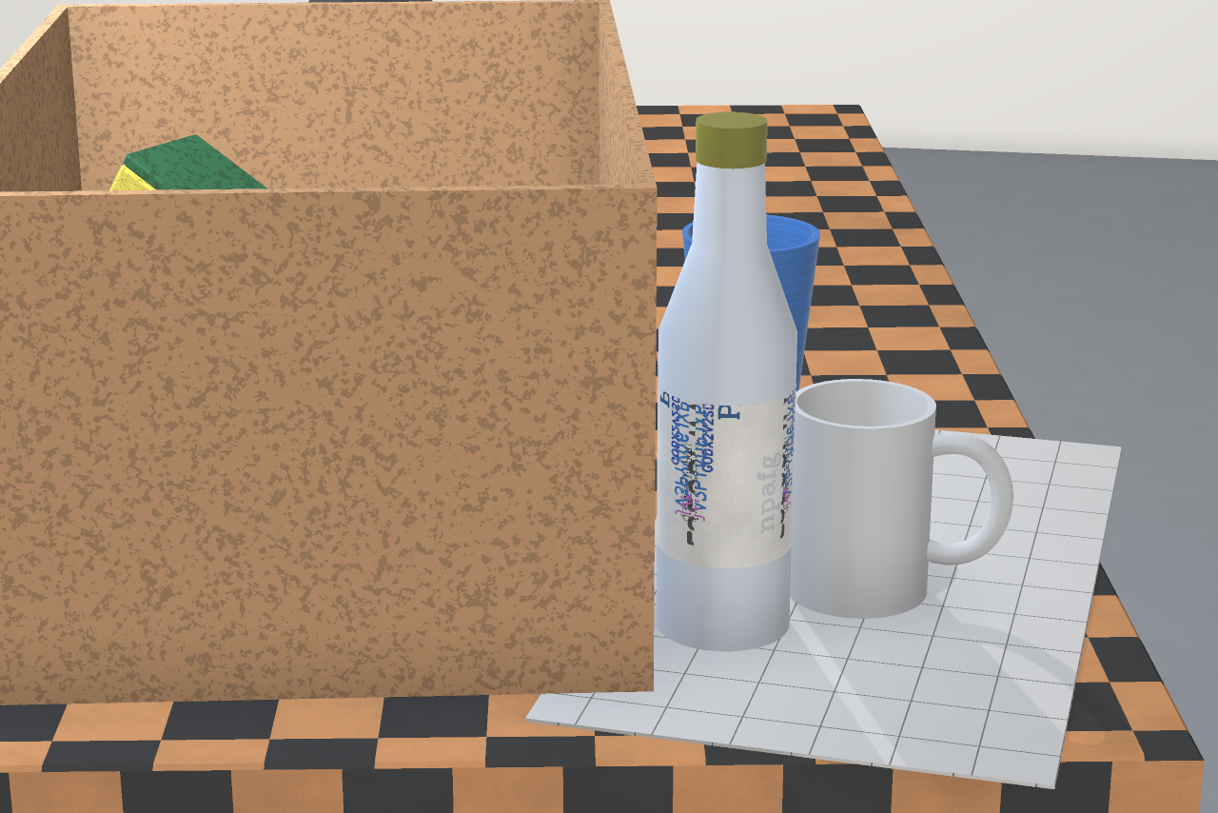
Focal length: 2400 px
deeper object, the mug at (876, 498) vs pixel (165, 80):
Pixel (165, 80)
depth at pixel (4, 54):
4.7 metres
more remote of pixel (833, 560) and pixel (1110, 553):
Pixel (1110, 553)
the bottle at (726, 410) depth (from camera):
1.0 metres
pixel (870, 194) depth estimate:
1.8 metres
